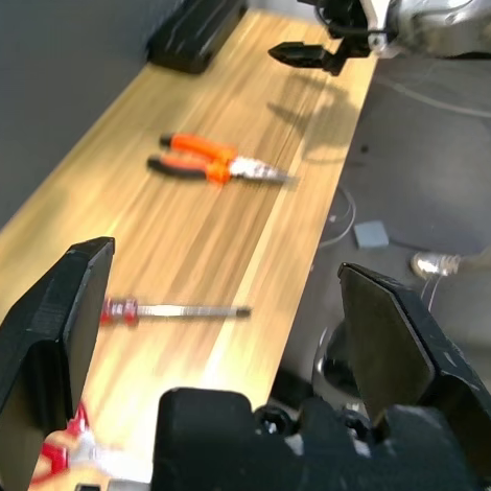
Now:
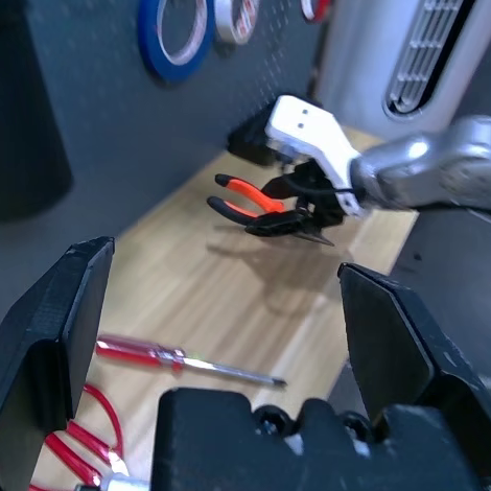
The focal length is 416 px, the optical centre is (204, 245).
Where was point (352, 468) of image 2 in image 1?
on the gripper
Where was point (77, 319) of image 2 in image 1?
on the gripper
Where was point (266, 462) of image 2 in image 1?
on the gripper
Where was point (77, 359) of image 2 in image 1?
on the gripper
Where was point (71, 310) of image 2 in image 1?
on the gripper
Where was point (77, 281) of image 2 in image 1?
on the gripper
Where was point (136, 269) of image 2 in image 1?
[67, 216]
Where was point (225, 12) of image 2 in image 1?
out of view
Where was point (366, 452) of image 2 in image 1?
on the gripper
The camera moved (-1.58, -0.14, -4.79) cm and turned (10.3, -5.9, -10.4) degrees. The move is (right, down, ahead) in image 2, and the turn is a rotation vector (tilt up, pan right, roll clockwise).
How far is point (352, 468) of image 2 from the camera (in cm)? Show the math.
Same point in image 1: it moves with the camera, so can't triangulate
Depth by eye ≈ 5.8 cm
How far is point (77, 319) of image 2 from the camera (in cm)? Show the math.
Same point in image 1: it moves with the camera, so can't triangulate
Depth by eye ≈ 8.9 cm
